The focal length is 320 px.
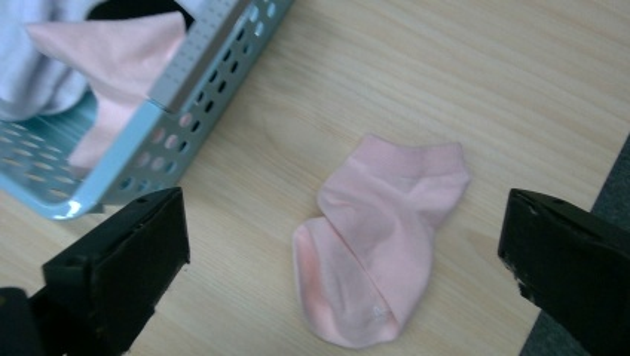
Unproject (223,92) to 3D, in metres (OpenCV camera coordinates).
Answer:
(-0.059, -0.055, 0.208)

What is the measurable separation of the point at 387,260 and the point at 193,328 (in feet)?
0.434

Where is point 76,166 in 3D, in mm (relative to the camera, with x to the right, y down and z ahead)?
(-127, -6, 172)

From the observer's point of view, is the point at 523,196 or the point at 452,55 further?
the point at 452,55

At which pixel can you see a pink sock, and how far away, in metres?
[379,238], 0.207 metres

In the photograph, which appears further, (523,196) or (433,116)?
(433,116)

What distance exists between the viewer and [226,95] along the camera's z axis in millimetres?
215

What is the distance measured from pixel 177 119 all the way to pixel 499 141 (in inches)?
7.85

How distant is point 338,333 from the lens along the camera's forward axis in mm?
202

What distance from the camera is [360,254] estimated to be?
20.6 cm

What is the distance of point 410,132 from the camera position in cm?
21.5

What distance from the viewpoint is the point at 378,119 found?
0.713 ft

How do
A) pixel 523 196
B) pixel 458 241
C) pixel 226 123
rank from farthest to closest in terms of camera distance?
pixel 226 123, pixel 458 241, pixel 523 196

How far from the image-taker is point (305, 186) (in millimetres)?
215

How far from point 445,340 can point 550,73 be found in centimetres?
18.7

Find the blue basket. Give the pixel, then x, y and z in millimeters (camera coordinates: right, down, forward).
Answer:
(184,73), at (-57, -46, 141)

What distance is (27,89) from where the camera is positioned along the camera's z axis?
0.205m

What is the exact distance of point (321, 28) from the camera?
8.99 inches

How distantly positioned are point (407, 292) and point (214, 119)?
169 mm
